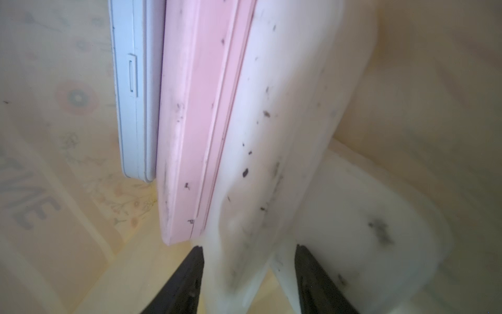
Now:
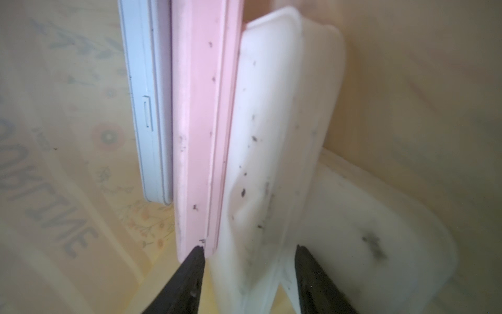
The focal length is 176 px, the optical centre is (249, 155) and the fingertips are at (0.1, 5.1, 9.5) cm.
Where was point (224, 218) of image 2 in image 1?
[216, 199]
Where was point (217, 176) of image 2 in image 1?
[214, 154]
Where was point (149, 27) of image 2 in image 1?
out of view
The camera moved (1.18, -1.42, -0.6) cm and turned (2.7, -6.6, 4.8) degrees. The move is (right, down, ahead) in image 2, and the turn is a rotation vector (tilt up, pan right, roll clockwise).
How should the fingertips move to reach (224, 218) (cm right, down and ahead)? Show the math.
In image 1: (216, 199)
Lens distortion: small, but non-square pixels can throw off triangulation
Depth ≈ 11.9 cm
Right of the camera ≈ -1.7 cm
Down from the camera ≈ 4.0 cm
Offset = (right, down, depth) - fingertips = (-1.7, 4.0, 11.9) - (0.1, 5.1, 9.5) = (-1.8, -1.1, 2.4) cm
Between the fingers? no
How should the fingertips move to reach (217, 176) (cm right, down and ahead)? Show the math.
In image 1: (214, 154)
Lens distortion: small, but non-square pixels can throw off triangulation
Depth ≈ 11.4 cm
Right of the camera = (x - centre x) · depth / focal length = (217 - 249) · 11.4 / 176 = -2.1 cm
Down from the camera = (y - centre y) · depth / focal length = (176 - 155) · 11.4 / 176 = 1.4 cm
Offset = (right, down, depth) - fingertips = (-2.1, 1.4, 11.4) - (0.1, 5.1, 9.5) = (-2.2, -3.7, 1.9) cm
Between the fingers? no
